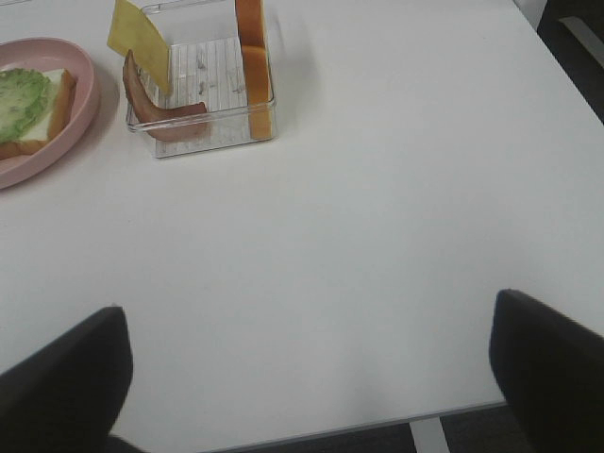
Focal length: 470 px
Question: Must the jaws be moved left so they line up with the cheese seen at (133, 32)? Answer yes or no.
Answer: Yes

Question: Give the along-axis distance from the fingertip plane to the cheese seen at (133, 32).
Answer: 39.9 centimeters

